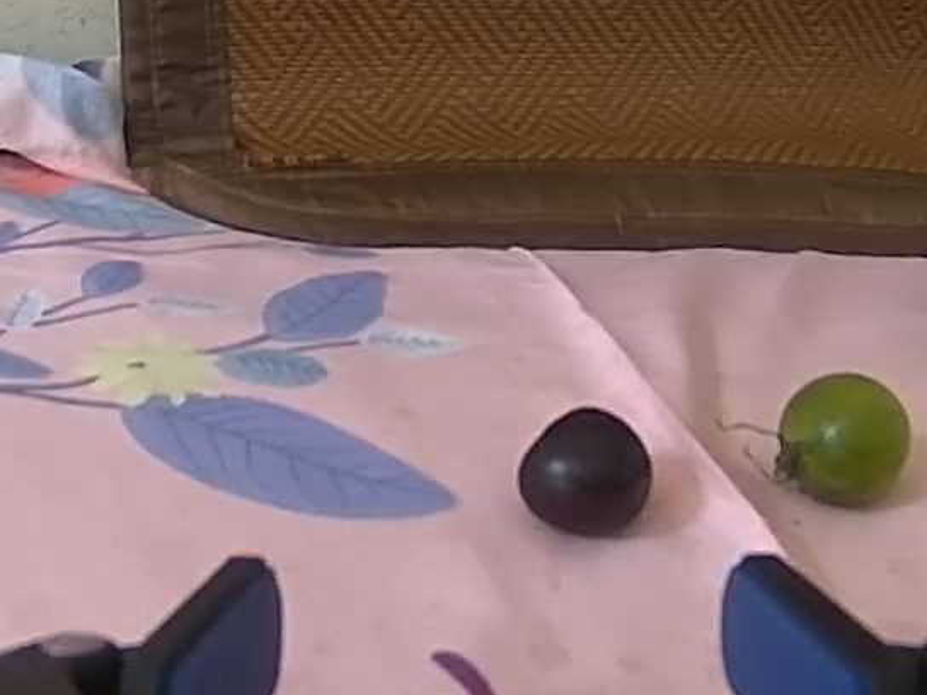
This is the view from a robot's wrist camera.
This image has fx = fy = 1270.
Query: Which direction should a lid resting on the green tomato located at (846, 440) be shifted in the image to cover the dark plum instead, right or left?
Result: Left
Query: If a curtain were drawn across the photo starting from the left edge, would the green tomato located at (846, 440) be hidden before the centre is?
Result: No
